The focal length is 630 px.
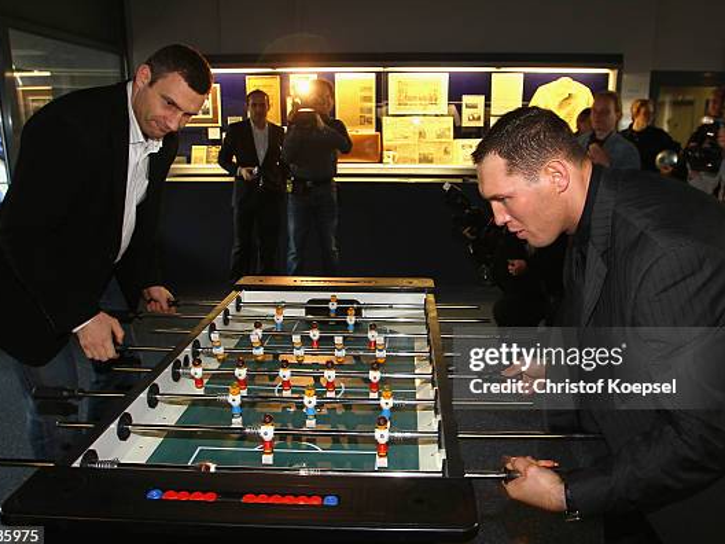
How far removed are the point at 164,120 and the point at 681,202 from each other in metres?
1.45

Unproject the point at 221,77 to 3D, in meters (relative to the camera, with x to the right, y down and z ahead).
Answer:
(-1.30, -1.80, 5.90)

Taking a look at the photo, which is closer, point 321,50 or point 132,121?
point 132,121

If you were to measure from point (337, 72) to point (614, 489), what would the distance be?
17.0 ft

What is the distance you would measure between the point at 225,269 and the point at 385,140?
192 cm

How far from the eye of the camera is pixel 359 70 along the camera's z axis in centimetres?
578

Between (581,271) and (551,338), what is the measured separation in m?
0.43

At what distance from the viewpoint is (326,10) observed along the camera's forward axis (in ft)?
18.9

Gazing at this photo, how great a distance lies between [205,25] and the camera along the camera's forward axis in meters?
5.90

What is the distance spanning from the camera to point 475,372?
230 cm

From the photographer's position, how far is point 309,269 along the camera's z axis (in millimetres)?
5849

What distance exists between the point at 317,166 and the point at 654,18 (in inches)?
131

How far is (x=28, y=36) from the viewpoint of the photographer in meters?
4.74

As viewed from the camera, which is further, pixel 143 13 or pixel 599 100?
pixel 143 13

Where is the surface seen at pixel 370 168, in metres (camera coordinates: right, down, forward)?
(0.07, -0.95, 5.79)

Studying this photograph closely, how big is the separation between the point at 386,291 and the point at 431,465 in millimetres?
1118

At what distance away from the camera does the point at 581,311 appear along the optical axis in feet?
5.02

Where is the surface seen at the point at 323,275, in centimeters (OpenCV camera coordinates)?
(-35, 3, 564)

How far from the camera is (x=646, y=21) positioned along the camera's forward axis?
5.60 metres

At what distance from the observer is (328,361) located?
6.05ft

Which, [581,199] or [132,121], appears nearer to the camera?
[581,199]

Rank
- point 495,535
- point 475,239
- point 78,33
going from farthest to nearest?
point 78,33 → point 475,239 → point 495,535

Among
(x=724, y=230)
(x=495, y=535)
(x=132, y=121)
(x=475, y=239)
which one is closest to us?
(x=724, y=230)
